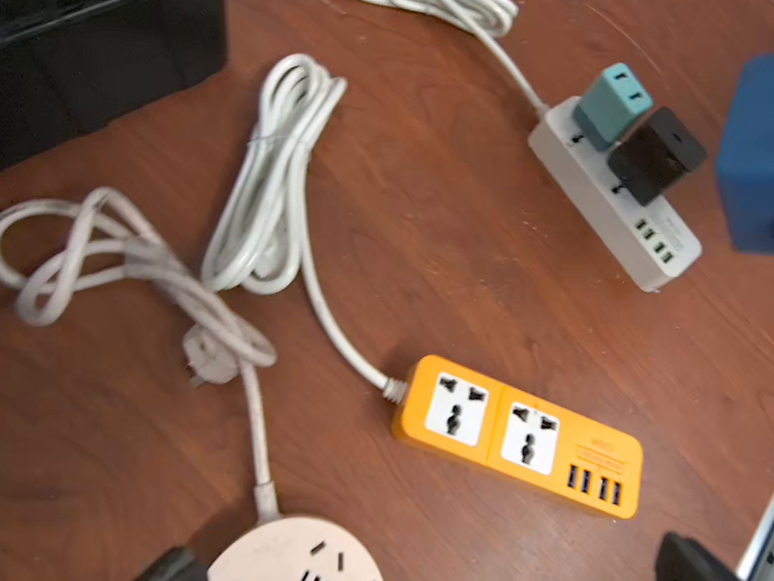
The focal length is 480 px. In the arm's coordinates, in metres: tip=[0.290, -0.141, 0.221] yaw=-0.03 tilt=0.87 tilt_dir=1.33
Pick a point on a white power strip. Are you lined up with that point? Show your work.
White power strip: at (654, 243)
Where the gripper would land, going straight down: (354, 508)
Error right in the image ≈ 0.216 m
Error up in the image ≈ 0.172 m
Image right, in the arm's axes = (cos(yaw), sin(yaw)) = (cos(-0.03), sin(-0.03)) = (1.000, -0.030)
Image up, in the arm's axes = (-sin(yaw), cos(yaw)) = (0.030, 1.000)
Move = error right × image right + error up × image up = 0.216 × (1.000, -0.030) + 0.172 × (0.030, 1.000) = (0.221, 0.166) m
New position = tip + move = (0.290, -0.141) + (0.221, 0.166) = (0.511, 0.025) m
Length of the move = √(0.221² + 0.166²) = 0.276 m
Lined up (within 0.02 m)? 0.276 ≥ 0.02, so no
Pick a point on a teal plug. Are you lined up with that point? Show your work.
Teal plug: at (615, 100)
Where the gripper would land, going straight down: (354, 508)
Error right in the image ≈ 0.169 m
Error up in the image ≈ 0.255 m
Image right, in the arm's axes = (cos(yaw), sin(yaw)) = (cos(-0.03), sin(-0.03)) = (1.000, -0.030)
Image up, in the arm's axes = (-sin(yaw), cos(yaw)) = (0.030, 1.000)
Move = error right × image right + error up × image up = 0.169 × (1.000, -0.030) + 0.255 × (0.030, 1.000) = (0.177, 0.250) m
New position = tip + move = (0.290, -0.141) + (0.177, 0.250) = (0.467, 0.109) m
Length of the move = √(0.177² + 0.250²) = 0.306 m
Lined up (within 0.02 m)? 0.306 ≥ 0.02, so no
